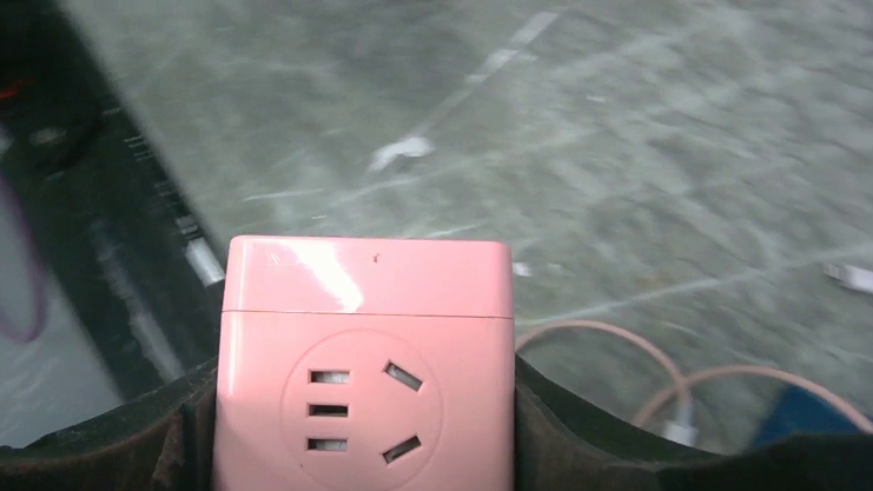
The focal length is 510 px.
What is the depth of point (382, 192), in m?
0.264
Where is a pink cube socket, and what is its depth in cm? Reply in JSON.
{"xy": [364, 430], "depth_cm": 9.7}
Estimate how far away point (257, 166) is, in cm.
29.0
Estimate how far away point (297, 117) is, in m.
0.278
